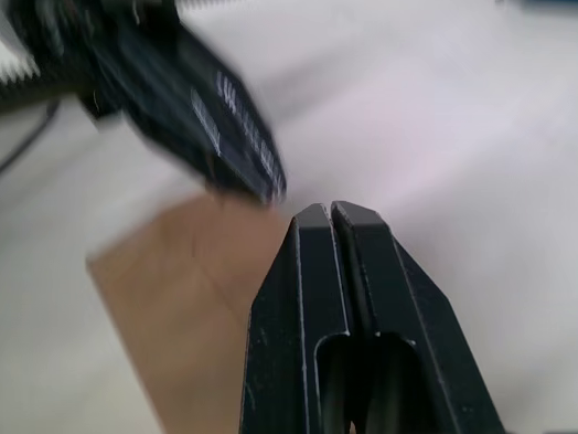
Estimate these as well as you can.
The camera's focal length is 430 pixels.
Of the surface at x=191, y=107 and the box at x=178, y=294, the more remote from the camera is the box at x=178, y=294.
